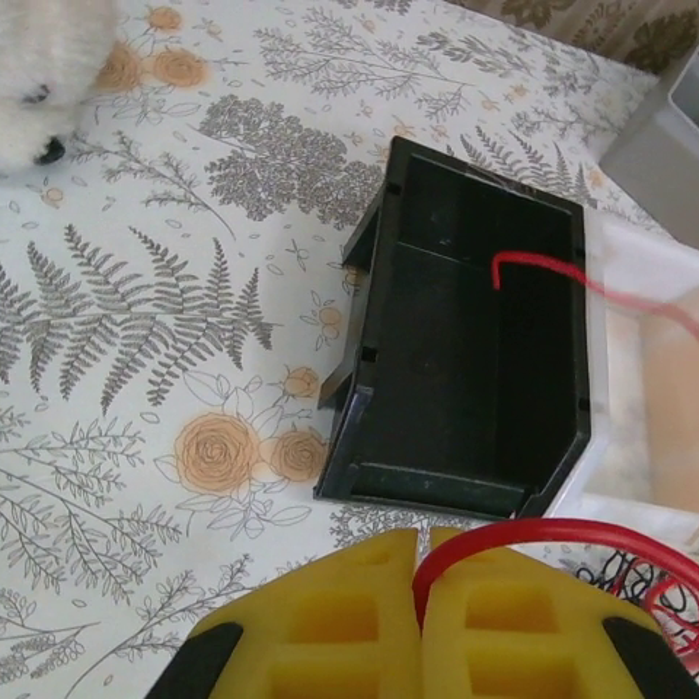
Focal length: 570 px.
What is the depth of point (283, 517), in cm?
28.4
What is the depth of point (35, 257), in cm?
28.0
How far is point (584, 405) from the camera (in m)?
0.279
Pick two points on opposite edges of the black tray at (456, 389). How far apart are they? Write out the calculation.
Real size ≈ 17.9 cm
Edges: (443, 510), (484, 172)
Apparent size = √((484 − 443)² + (510 − 172)²) = 340 px
